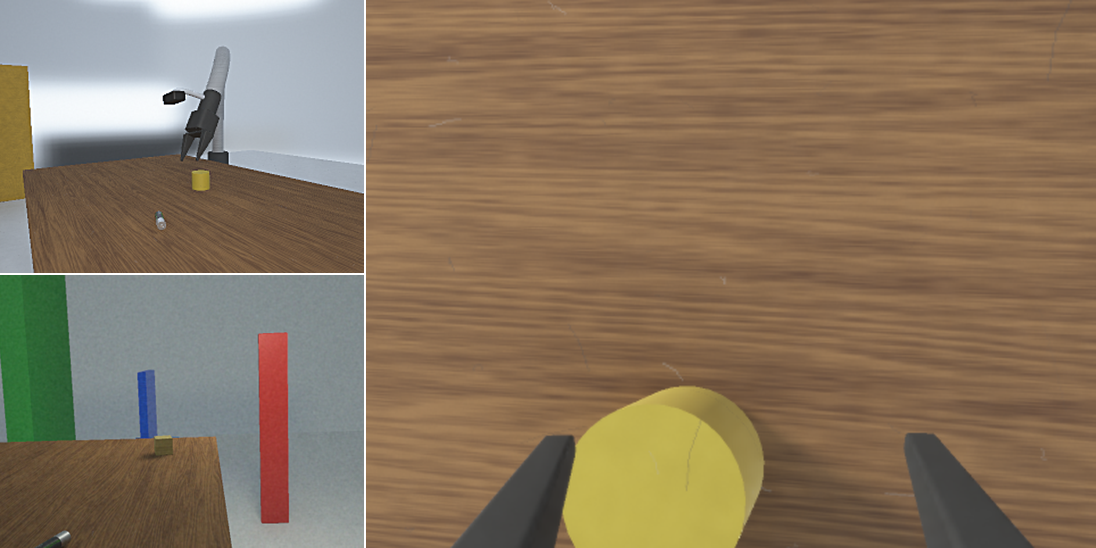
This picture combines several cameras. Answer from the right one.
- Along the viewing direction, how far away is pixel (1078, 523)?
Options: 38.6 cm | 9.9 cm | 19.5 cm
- 19.5 cm
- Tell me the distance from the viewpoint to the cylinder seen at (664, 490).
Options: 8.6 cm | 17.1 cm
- 17.1 cm
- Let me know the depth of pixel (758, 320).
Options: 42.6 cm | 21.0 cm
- 21.0 cm
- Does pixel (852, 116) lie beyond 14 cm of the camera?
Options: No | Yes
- Yes
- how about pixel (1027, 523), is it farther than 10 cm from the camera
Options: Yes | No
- Yes
